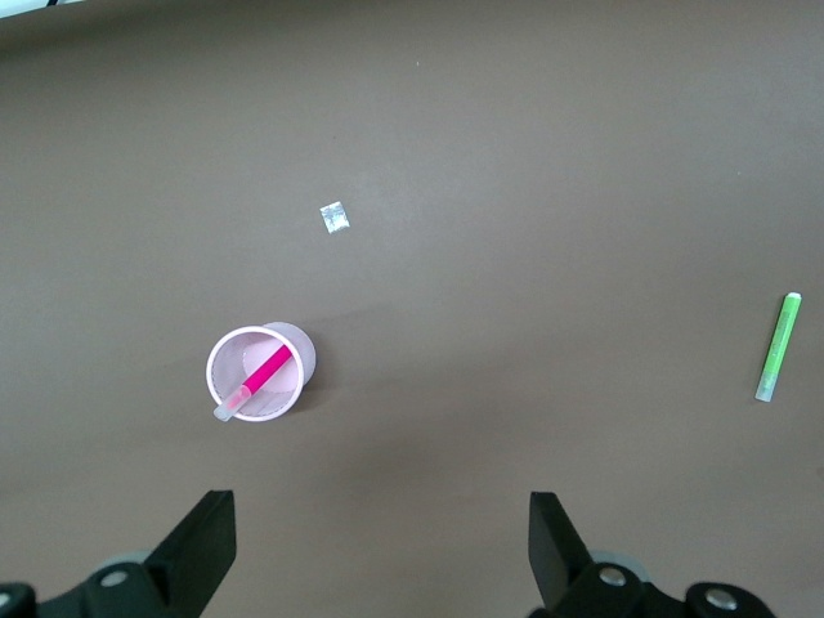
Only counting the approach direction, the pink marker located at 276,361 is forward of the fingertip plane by 34.1 cm.
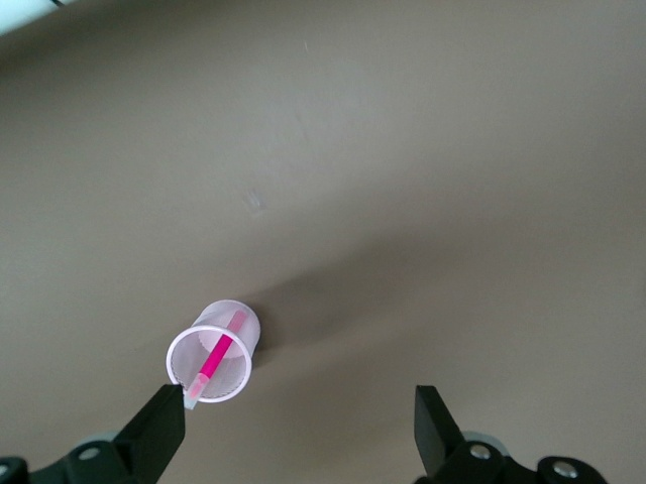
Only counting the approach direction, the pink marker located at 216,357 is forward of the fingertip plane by 27.4 cm.
